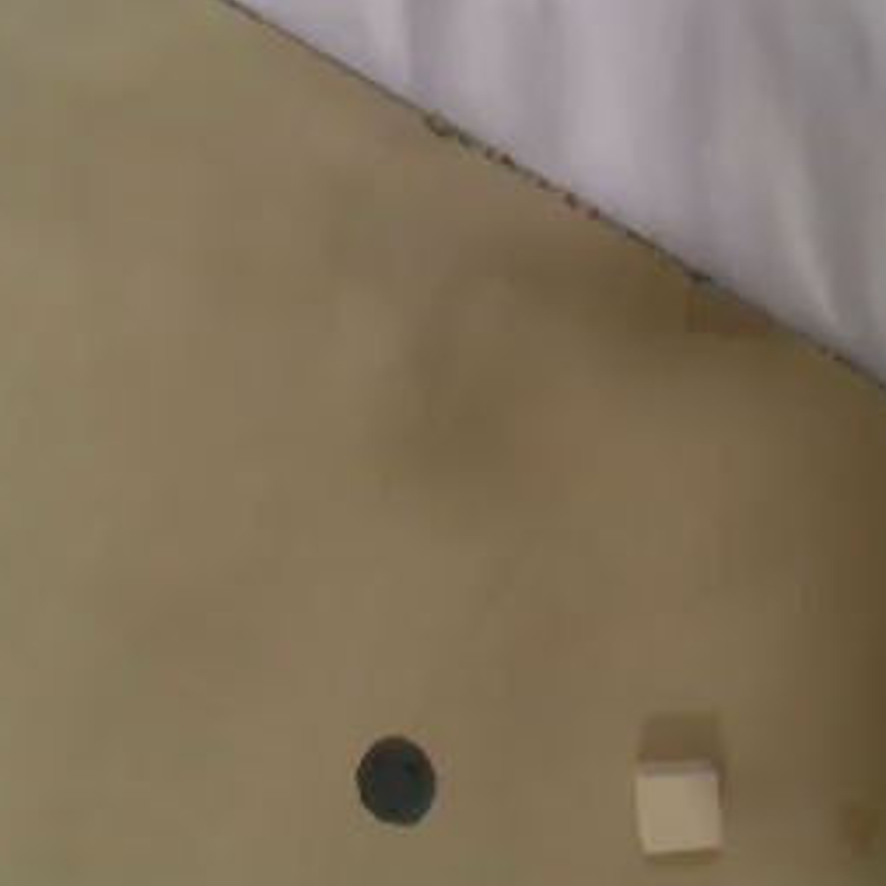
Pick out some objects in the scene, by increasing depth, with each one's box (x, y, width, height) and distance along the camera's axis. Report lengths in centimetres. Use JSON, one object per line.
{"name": "small wooden cube", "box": [637, 760, 84, 98], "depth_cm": 39.7}
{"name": "black round disc", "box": [357, 739, 81, 87], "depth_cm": 41.7}

